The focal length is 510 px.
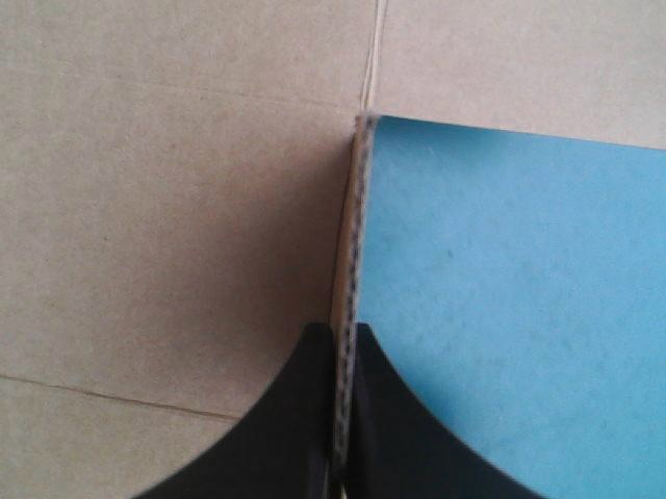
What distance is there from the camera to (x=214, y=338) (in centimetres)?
21.6

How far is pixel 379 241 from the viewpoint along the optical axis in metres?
0.221

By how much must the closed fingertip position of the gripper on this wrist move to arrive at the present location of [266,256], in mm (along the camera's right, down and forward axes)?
(-28, -19, 93)

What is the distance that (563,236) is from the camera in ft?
0.753

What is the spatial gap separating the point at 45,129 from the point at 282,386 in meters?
0.164

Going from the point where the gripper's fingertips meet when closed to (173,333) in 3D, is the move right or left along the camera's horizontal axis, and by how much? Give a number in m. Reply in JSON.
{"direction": "left", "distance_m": 0.067}

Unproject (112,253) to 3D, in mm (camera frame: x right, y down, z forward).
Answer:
(-88, 11, 208)

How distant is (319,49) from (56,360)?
6.42 inches

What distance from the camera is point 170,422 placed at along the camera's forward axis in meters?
0.217

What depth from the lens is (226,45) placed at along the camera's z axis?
204 mm

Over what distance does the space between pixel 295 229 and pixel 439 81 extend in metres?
0.086

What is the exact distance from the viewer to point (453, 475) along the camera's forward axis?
6.4 centimetres

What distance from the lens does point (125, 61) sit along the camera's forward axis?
0.201 meters

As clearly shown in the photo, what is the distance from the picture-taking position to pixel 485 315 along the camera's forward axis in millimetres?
230

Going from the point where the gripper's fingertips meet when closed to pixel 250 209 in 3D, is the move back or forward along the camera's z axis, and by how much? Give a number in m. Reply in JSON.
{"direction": "forward", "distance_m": 0.090}

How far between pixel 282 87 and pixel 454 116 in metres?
0.073

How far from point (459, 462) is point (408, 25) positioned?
0.598ft

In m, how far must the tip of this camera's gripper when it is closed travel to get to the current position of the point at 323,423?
0.042

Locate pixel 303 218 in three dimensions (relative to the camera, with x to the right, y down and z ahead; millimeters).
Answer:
(-12, -3, 215)

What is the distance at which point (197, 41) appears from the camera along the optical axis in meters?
0.203

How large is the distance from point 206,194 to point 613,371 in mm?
201

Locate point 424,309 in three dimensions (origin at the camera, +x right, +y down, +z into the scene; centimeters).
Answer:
(4.1, 3.7, 22.7)
